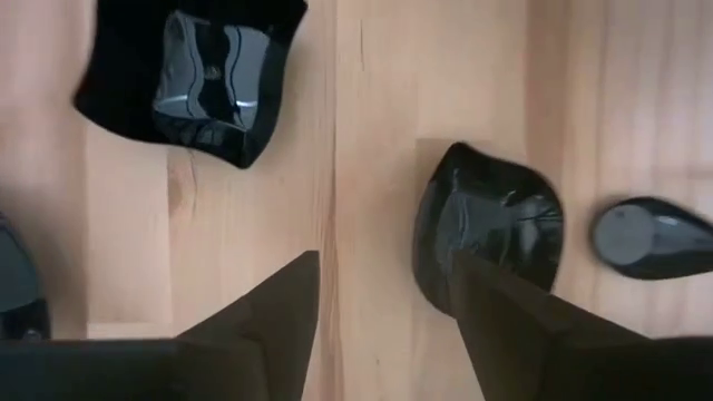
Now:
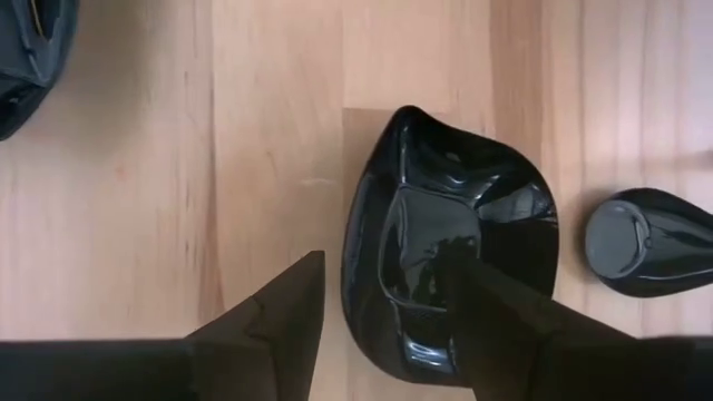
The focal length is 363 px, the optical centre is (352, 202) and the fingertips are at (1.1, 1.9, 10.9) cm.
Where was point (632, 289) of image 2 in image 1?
[637, 273]
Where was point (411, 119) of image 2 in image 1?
[461, 151]
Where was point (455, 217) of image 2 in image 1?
[492, 213]
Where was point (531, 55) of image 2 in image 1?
[558, 98]
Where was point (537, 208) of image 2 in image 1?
[540, 211]
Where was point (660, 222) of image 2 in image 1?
[664, 223]
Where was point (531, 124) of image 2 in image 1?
[556, 148]
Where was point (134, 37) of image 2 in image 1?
[290, 98]
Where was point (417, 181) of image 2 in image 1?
[464, 189]
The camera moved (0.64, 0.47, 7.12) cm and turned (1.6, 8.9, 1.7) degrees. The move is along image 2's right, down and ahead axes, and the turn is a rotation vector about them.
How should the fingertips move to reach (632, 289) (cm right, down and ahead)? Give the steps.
Match in image 1: (637, 273)
Lens distortion: small
Corrected for the turn = (637, 273) rotated by (-1.6, -8.9, -1.7) degrees = (558, 269)
Shift in x = 558 − 632 = -74 px
Pixels from centre = 558 − 352 = 206 px
Depth = (focal length × move right − pixels from centre × move ahead) / shift = (363 × 0.64 − 206 × 7.12) / (-74) = (232.32 − 1466.72) / (-74) = -1234.4 / (-74) = 16.7 cm
Right of the camera = (x − centre x) × depth / focal length = (632 − 352) × 16.7 / 363 = 12.9 cm
Down from the camera = (y − centre y) × depth / focal length = (289 − 202) × 16.7 / 363 = 4.0 cm
From the fingertips = (right, down, depth) − fingertips = (12.9, 4.0, 16.7) − (1.1, 1.9, 10.9) = (11.8, 2.1, 5.8) cm
Would closing now pinch that exact spot? no
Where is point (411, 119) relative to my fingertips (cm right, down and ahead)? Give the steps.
Match in image 1: (461, 151)
Lens distortion: small
Corrected for the turn = (461, 151) rotated by (-1.6, -8.9, -1.7) degrees = (400, 161)
Shift in y = 161 − 119 = 42 px
Pixels from centre = 161 − 202 = -41 px
Depth = (focal length × move down − pixels from centre × move ahead) / shift = (363 × 0.47 − (-41) × 7.12) / 42 = (170.61 − (-291.92)) / 42 = 462.53 / 42 = 11.0 cm
Right of the camera = (x − centre x) × depth / focal length = (411 − 352) × 11.0 / 363 = 1.8 cm
Down from the camera = (y − centre y) × depth / focal length = (119 − 202) × 11.0 / 363 = -2.5 cm
From the fingertips = (right, down, depth) − fingertips = (1.8, -2.5, 11.0) − (1.1, 1.9, 10.9) = (0.7, -4.4, 0.1) cm
Would closing now pinch that exact spot? no
